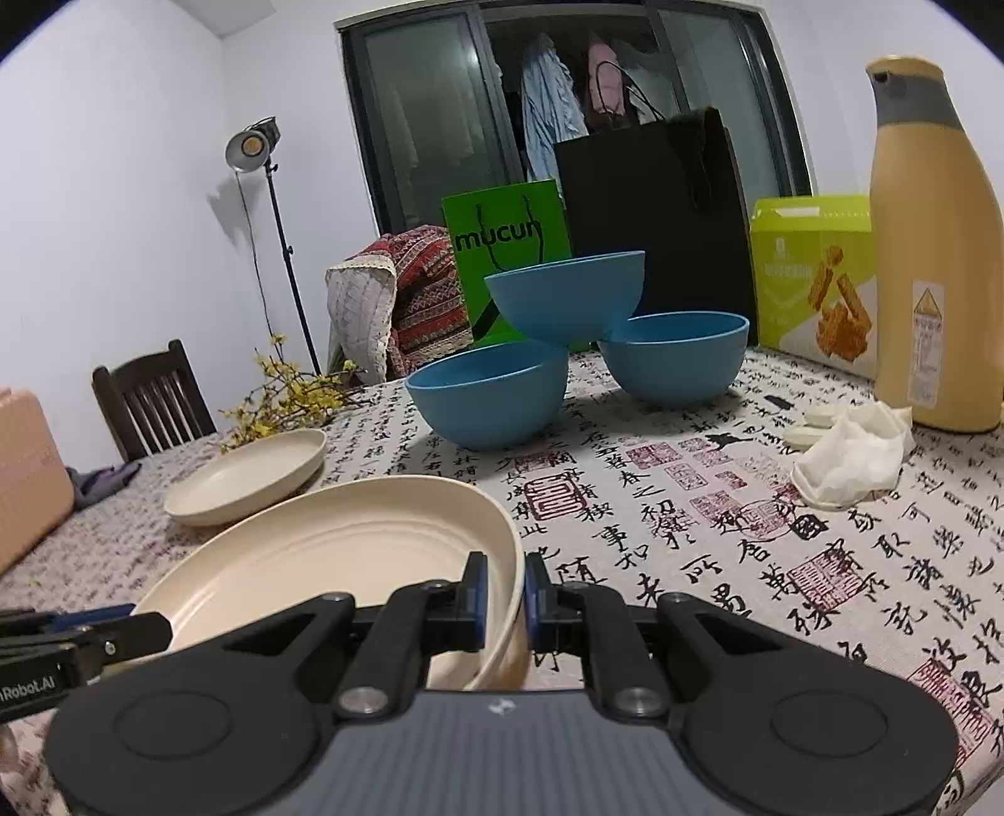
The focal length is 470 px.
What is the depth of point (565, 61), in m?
2.100
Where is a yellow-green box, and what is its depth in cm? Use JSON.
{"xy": [814, 250], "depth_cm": 40.2}
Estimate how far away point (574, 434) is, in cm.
41.4
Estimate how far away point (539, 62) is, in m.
2.087
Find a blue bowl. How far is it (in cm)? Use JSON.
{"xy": [489, 398], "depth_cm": 36.3}
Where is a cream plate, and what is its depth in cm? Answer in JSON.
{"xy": [228, 483], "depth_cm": 48.2}
